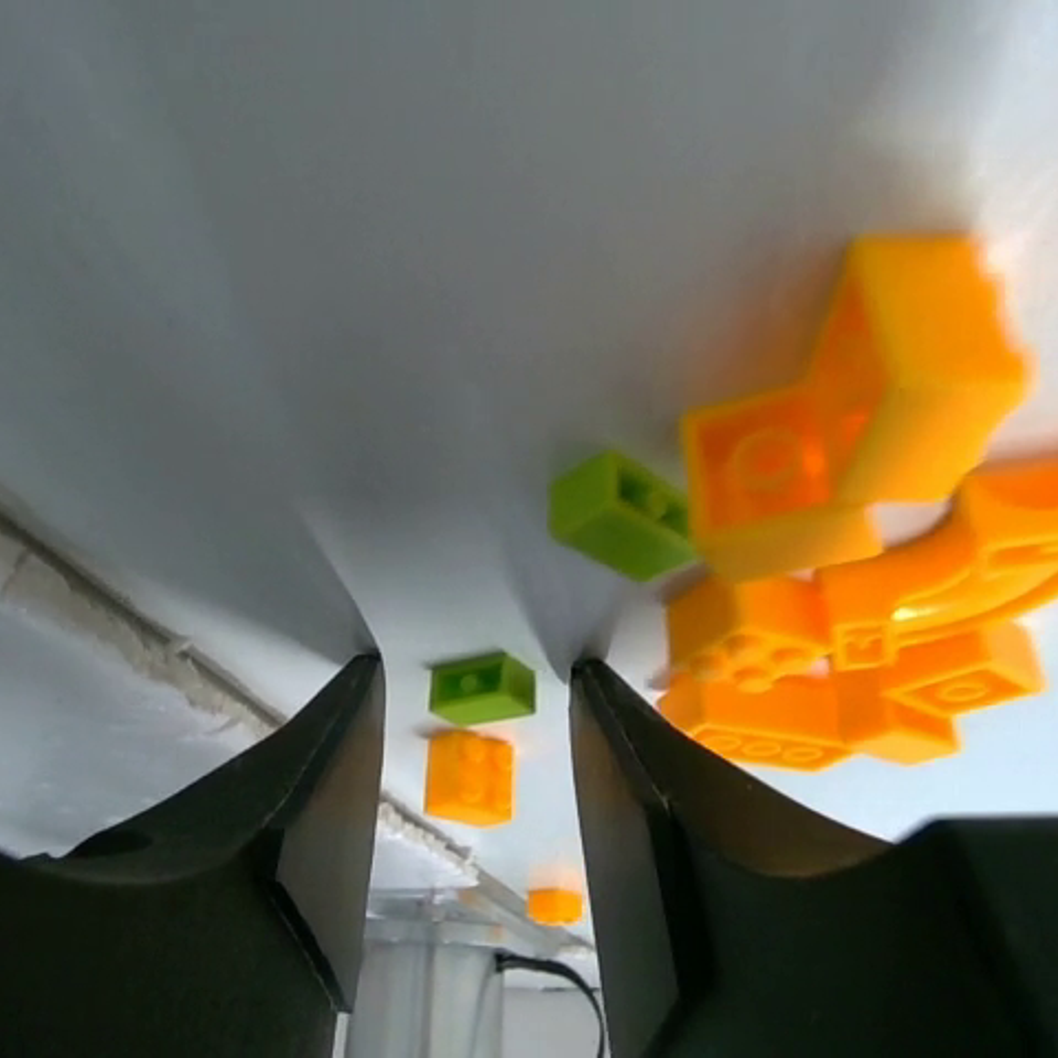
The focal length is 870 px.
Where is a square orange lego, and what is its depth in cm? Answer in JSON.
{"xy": [984, 666], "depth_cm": 11.5}
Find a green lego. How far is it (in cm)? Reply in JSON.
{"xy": [616, 512], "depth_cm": 9.3}
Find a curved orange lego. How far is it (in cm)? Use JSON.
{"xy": [913, 629], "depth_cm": 11.6}
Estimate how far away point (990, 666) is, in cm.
11.5
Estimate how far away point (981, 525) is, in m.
0.093
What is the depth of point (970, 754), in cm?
17.6
